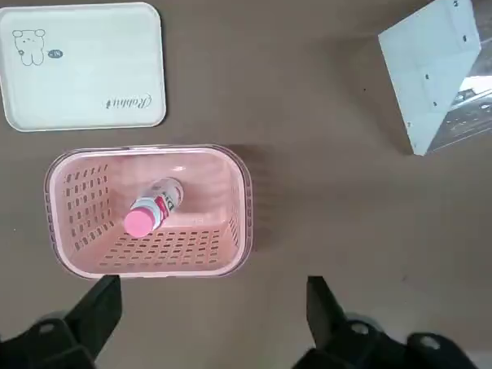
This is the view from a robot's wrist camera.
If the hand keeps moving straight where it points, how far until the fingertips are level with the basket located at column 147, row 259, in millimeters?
approximately 352 mm
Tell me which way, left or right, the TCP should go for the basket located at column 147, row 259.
left
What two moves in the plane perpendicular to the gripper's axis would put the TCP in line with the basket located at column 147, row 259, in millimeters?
left: 139 mm, then down: 131 mm
